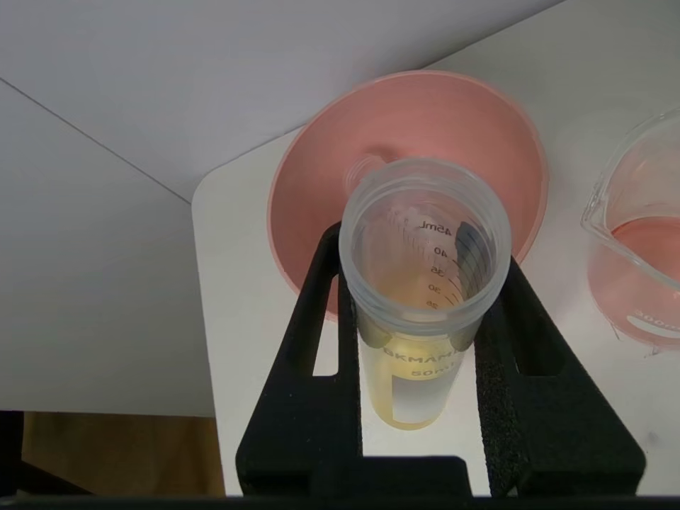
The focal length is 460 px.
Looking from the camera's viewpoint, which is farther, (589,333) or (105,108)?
(105,108)

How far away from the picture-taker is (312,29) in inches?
11.78

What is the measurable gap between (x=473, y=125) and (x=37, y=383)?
2.087 ft

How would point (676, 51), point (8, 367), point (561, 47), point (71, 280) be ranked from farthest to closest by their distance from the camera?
point (8, 367) > point (71, 280) > point (561, 47) > point (676, 51)

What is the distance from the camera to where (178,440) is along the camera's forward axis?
1.171 m

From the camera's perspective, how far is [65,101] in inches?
11.90

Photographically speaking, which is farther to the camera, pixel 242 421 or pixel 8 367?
pixel 8 367

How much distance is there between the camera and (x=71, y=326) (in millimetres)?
531

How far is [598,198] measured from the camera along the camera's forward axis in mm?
172

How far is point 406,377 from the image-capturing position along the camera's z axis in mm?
113

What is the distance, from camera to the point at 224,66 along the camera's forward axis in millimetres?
307

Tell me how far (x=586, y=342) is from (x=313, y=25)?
10.08 inches

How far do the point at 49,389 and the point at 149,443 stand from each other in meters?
0.642

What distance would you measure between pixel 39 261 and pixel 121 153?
15.9cm

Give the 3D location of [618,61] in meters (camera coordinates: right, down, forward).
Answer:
(0.186, -0.129, 0.290)

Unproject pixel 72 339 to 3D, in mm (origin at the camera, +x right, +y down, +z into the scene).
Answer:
(-312, 99, 554)

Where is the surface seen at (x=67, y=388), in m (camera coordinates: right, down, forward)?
(-0.376, 0.185, 0.657)

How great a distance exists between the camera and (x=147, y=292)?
0.519 m

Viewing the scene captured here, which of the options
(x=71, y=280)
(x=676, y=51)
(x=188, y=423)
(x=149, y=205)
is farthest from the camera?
(x=188, y=423)

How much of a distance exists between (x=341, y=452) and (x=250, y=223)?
0.999ft

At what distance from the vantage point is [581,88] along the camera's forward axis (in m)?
0.293

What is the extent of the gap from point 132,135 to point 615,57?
0.340 m

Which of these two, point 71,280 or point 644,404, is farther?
point 71,280
